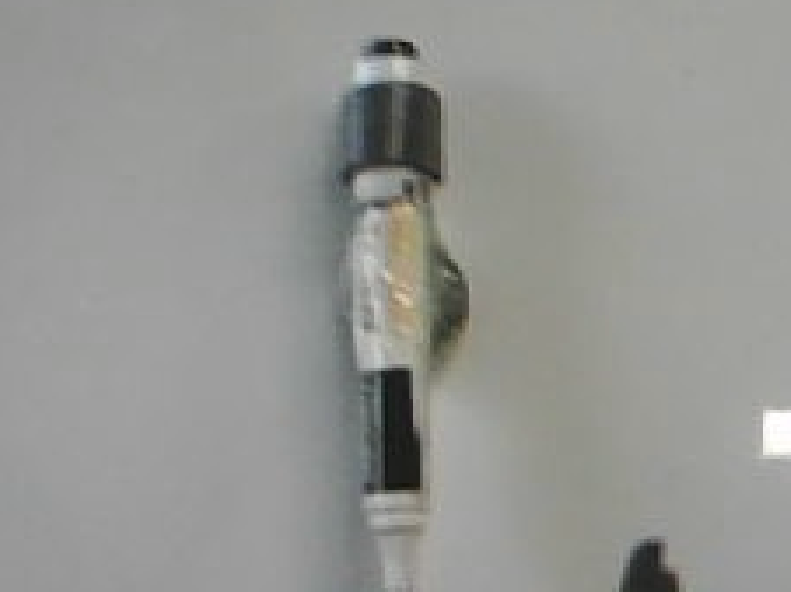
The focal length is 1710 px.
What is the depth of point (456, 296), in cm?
40.5
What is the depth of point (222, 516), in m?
0.404
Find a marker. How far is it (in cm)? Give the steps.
Position in the image: (407, 288)
Endpoints: (387, 39), (424, 528)
Size in pixels = √((424 - 387)² + (528 - 39)²) = 490 px
Real size ≈ 11.2 cm
Depth = focal length × real size / size in pixels = 1710 × 11.2 / 490 = 39.1 cm
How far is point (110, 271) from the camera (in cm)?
41.2
